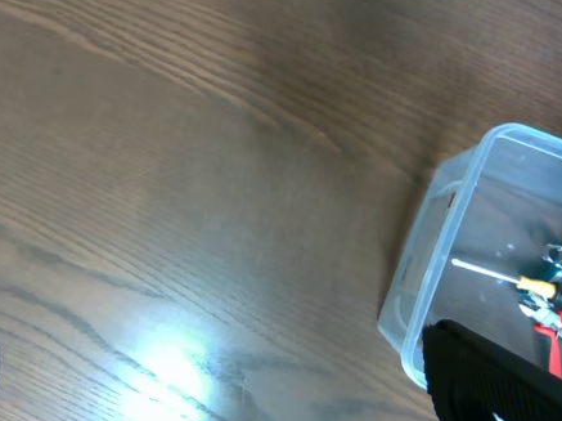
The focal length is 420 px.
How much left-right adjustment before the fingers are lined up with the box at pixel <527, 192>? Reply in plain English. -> My estimate is 26.5cm right.
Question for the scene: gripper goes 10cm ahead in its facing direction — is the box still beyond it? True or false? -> true
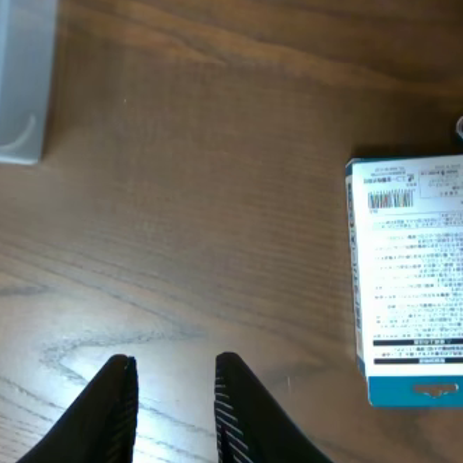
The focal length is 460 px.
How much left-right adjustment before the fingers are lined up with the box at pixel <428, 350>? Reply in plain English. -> My estimate is 15.3cm right.
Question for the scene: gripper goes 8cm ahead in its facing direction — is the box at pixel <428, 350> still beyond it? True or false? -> true
